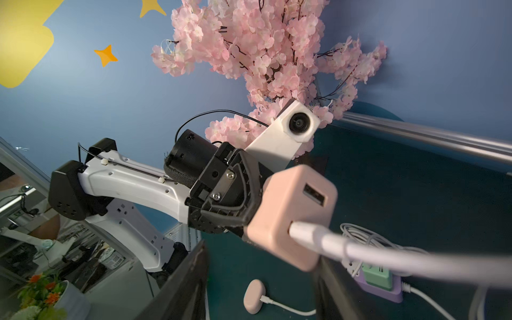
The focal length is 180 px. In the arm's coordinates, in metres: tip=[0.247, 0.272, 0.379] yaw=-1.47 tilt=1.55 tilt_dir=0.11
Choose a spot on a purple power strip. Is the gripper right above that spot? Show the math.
Purple power strip: at (393, 296)
Where the gripper would land: (257, 252)
Error right in the picture ≈ 0.110 m
Error up in the picture ≈ 0.108 m, ignoring height (the point only appears below the landing spot because of the viewpoint)
Picture right, in the arm's axes = (cos(yaw), sin(yaw)) = (cos(-1.47), sin(-1.47)) = (0.101, -0.995)
Picture up, in the arm's axes = (-sin(yaw), cos(yaw)) = (0.995, 0.101)
Move = error right × picture right + error up × picture up = 0.110 × (0.101, -0.995) + 0.108 × (0.995, 0.101) = (0.119, -0.099) m
Target = tip + move = (0.247, 0.272) + (0.119, -0.099) = (0.366, 0.173) m
Length of the move = √(0.119² + (-0.099)²) = 0.155 m
Lined up (within 0.02 m)? 0.155 ≥ 0.02, so no
